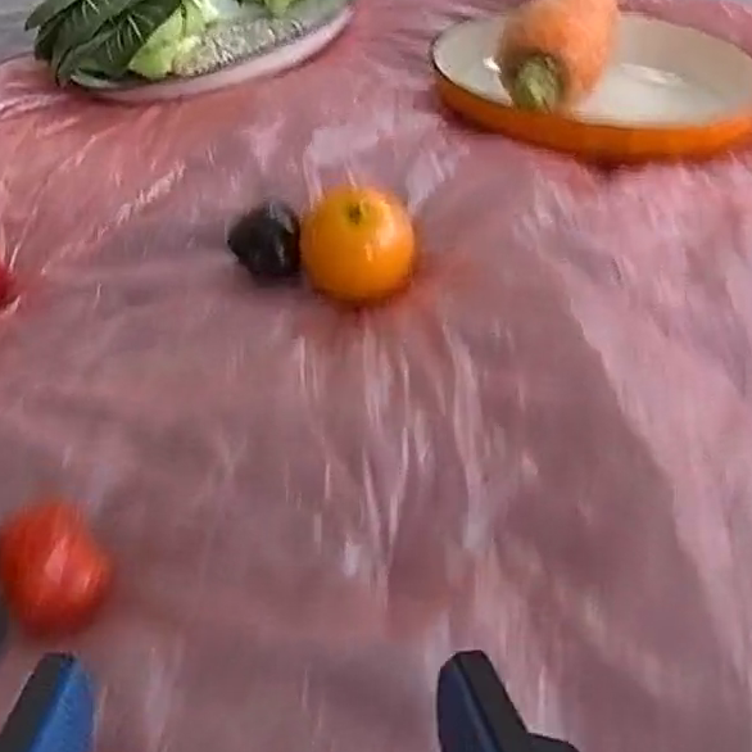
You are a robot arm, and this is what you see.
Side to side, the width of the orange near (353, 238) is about 4 centimeters.
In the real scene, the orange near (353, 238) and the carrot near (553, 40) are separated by 15 centimeters, point to point.
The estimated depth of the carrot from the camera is 29 centimeters.
